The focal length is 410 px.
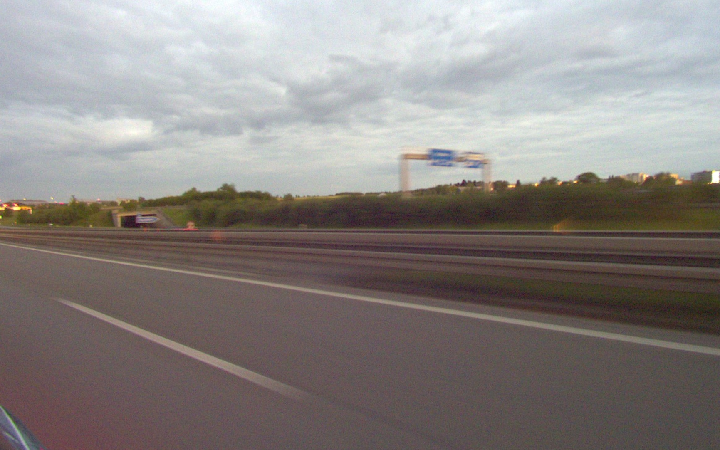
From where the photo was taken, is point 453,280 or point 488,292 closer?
point 488,292

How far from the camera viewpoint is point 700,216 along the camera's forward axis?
1252 inches

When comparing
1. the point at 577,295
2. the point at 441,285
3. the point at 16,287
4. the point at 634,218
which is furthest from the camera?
the point at 634,218

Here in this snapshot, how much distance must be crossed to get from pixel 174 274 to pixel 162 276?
1.57 feet

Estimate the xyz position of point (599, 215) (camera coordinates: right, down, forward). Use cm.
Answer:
(1947, -76, 3460)

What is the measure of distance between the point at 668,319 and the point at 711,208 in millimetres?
33932

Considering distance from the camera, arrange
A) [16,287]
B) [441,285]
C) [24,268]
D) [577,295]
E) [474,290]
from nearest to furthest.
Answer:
[577,295] < [474,290] < [441,285] < [16,287] < [24,268]

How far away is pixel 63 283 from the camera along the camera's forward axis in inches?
437

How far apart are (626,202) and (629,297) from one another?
29.1 meters

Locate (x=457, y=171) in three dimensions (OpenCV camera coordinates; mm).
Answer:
(13601, -7322, 58607)

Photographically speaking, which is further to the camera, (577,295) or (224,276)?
(224,276)

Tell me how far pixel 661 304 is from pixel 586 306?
101 centimetres

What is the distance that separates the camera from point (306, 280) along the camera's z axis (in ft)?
36.2

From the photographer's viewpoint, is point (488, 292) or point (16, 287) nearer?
point (488, 292)

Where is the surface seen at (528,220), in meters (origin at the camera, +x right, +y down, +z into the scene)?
(14.89, -0.40, 37.37)

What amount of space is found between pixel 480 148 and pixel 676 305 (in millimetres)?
57055

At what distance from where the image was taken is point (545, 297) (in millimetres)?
7517

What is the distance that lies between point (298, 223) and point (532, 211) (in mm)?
35421

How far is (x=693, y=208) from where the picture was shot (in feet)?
99.7

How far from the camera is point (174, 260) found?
59.1 ft

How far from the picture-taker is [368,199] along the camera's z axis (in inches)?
1977

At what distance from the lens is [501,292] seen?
26.9 ft

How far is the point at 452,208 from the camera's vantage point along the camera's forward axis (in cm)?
4084
